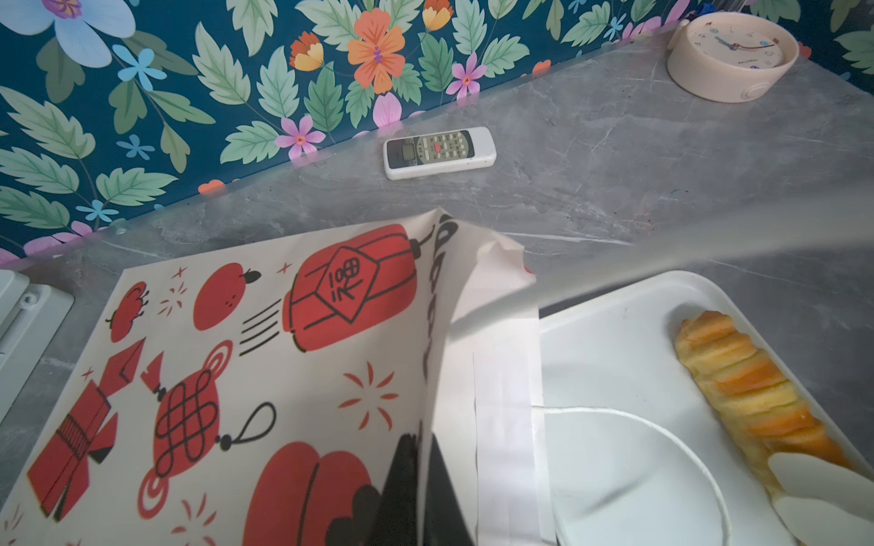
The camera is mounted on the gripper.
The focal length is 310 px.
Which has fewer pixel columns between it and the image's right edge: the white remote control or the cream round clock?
The cream round clock
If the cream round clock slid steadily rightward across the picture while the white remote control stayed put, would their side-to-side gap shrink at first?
No
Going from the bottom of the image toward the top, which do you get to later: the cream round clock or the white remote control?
The cream round clock
